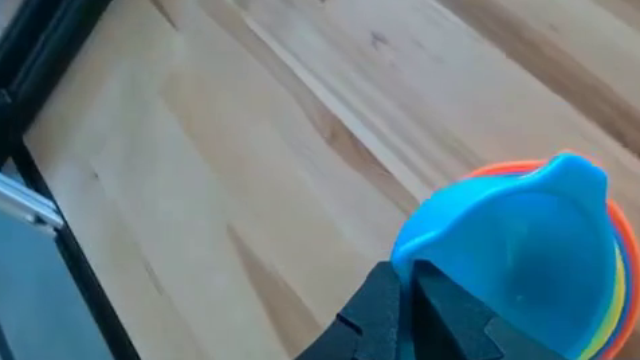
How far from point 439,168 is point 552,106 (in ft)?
0.212

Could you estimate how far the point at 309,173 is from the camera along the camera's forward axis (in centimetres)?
27.7

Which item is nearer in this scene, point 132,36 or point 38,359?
point 132,36

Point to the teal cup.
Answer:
(526, 265)

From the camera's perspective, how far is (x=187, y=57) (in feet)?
1.137

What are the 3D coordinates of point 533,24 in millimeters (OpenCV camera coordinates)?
(112, -81, 222)

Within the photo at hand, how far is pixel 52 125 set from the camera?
1.379 ft

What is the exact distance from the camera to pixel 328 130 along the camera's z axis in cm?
27.5

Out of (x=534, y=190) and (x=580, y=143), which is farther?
(x=580, y=143)

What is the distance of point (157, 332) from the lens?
321 millimetres

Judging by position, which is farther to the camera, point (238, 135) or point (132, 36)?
point (132, 36)

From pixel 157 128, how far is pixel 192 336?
6.27 inches

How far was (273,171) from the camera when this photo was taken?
0.291 meters

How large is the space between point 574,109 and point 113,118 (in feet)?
1.125

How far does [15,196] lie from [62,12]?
0.161 m

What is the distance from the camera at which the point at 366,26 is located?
27.2 centimetres

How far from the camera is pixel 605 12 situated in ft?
0.674

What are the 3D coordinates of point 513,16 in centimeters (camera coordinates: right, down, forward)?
(10.3, -8.7, 22.8)
